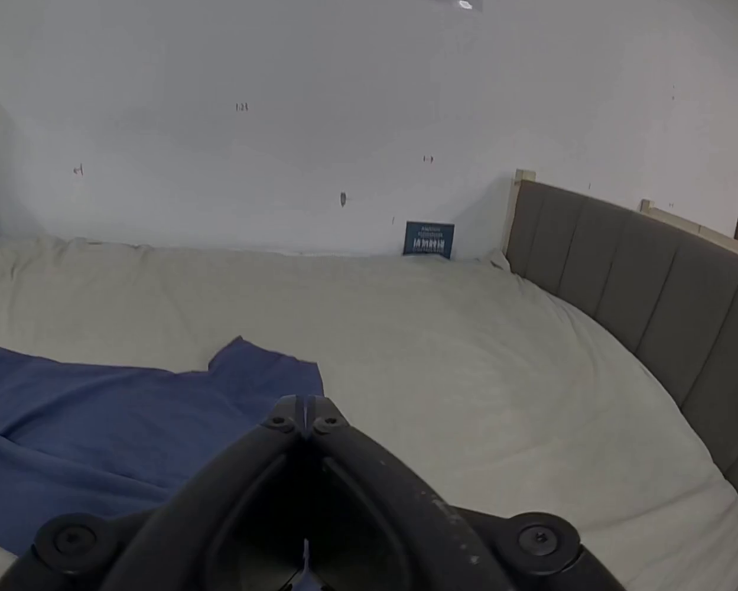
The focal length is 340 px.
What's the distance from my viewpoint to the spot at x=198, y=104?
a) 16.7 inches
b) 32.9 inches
b) 32.9 inches
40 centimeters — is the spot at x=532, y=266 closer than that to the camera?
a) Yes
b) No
b) No
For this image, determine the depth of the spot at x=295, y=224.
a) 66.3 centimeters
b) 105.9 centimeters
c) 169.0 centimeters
b) 105.9 centimeters
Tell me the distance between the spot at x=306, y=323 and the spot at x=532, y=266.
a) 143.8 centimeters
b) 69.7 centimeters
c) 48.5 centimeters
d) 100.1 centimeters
b) 69.7 centimeters
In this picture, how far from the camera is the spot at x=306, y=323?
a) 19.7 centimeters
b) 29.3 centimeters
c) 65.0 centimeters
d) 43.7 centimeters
c) 65.0 centimeters
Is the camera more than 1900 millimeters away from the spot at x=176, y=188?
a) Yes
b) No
b) No
